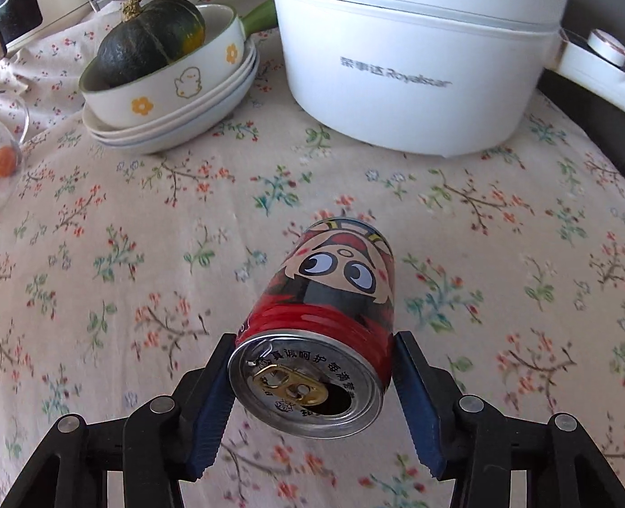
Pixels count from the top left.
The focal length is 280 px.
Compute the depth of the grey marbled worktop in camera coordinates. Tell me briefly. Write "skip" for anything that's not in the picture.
skip
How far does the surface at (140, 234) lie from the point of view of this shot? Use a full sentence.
The surface at (140, 234) has a depth from the camera of 20.0 cm.
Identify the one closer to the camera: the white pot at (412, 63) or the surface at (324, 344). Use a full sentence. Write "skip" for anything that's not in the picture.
Between the white pot at (412, 63) and the surface at (324, 344), the one more in the foreground is the surface at (324, 344).
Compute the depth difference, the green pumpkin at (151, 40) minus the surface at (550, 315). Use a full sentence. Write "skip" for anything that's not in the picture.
Seen from the camera, the green pumpkin at (151, 40) lies further off than the surface at (550, 315) by about 2.9 cm.
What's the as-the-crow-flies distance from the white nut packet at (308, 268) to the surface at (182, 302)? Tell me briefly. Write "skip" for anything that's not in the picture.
skip
